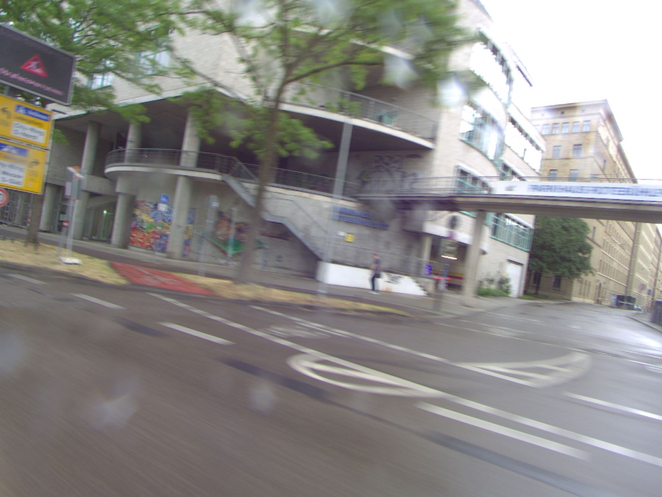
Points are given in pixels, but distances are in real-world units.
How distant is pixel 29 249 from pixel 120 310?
37.7ft

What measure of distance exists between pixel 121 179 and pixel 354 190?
15.3 metres

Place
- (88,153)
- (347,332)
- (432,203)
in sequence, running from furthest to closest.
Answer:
1. (88,153)
2. (432,203)
3. (347,332)

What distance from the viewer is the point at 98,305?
8348 mm

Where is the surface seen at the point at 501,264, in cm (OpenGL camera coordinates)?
(1666, -149, -3901)

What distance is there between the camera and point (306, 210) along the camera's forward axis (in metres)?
23.4

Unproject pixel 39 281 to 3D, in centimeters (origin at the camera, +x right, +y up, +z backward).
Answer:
(-721, -79, -1050)

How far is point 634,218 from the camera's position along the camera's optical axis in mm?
15823

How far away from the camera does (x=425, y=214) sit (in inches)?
950

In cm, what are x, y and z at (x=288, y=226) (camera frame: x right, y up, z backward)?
(-224, 114, -2209)

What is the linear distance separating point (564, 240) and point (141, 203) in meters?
44.7

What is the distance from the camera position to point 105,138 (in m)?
37.5

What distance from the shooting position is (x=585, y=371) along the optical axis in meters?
8.04

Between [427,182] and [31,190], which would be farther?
[427,182]

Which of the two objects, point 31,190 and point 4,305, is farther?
point 31,190

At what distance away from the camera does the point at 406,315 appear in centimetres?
1333

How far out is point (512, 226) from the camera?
40.5 meters

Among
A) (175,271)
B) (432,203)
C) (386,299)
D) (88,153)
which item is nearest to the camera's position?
(175,271)

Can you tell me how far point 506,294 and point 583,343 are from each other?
88.9ft

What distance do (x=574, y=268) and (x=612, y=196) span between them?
118 ft

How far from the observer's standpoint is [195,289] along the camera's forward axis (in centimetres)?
1229

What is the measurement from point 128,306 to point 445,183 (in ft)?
66.1

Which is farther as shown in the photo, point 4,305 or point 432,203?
point 432,203
